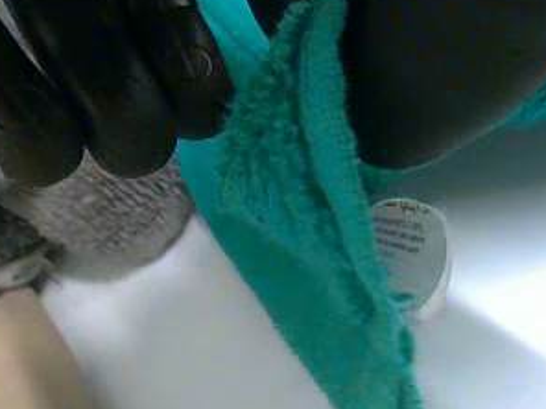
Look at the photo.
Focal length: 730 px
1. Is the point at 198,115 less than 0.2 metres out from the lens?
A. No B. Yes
B
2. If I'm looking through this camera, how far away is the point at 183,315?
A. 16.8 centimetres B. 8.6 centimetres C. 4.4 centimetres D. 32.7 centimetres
A
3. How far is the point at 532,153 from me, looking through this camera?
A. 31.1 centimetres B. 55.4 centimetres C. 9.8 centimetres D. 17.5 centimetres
D
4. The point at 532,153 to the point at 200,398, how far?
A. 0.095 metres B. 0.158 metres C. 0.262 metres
A
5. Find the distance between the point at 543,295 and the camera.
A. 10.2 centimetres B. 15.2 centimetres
B
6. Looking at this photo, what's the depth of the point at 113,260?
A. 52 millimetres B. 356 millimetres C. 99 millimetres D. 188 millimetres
D
